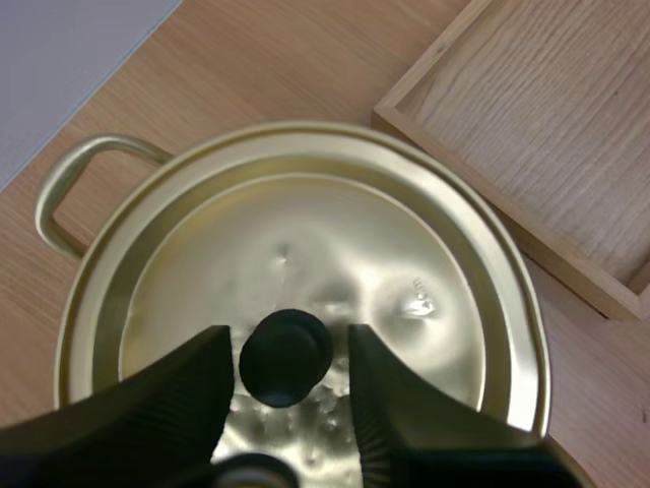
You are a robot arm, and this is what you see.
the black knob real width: 30 mm.
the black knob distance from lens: 110 mm.
